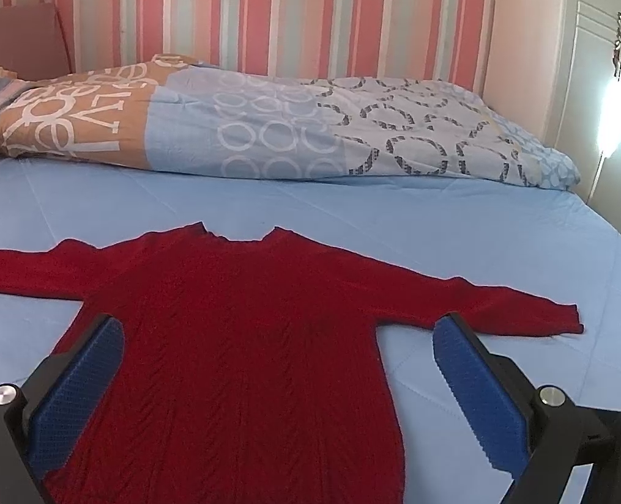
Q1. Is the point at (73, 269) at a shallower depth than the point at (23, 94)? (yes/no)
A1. Yes

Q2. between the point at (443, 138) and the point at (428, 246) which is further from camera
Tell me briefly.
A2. The point at (443, 138) lies farther out.

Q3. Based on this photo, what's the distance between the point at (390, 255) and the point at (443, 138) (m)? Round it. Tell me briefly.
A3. approx 0.48 metres

